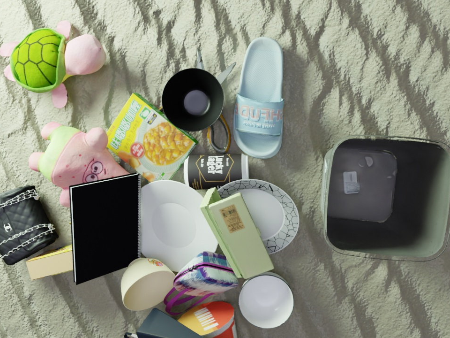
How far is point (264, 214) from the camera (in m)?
0.88
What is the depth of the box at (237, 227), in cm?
85.8
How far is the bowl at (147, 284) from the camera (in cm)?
91.0
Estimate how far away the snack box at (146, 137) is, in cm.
90.6
